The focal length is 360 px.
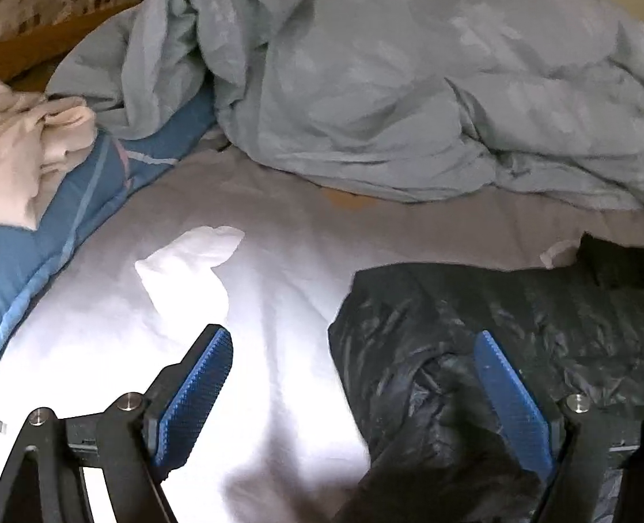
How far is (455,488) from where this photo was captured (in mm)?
119

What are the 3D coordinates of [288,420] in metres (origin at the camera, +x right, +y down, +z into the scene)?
(-0.024, 0.106, 0.220)

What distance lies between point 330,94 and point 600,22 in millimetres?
476

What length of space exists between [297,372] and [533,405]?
0.196 m

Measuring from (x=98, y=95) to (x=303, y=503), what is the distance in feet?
1.633

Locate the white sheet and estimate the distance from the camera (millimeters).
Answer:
(261,287), 306 millimeters

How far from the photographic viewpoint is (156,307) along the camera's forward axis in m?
0.288

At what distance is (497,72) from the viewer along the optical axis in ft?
1.285

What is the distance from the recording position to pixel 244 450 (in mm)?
203

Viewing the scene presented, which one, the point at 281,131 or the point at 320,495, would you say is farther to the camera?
the point at 281,131

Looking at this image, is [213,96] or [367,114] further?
[213,96]

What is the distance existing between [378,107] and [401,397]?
1.237 ft

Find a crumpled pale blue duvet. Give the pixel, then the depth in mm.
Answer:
(411, 91), 411 mm

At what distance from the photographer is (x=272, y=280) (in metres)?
0.312

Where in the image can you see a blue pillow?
(8, 264)

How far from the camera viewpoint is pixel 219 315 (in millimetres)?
284

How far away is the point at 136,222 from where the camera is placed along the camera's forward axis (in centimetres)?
37.6

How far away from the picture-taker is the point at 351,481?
0.615 feet

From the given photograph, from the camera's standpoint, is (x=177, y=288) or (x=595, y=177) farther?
(x=595, y=177)

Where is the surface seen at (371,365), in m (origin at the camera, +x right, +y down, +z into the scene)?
(0.026, 0.056, 0.182)
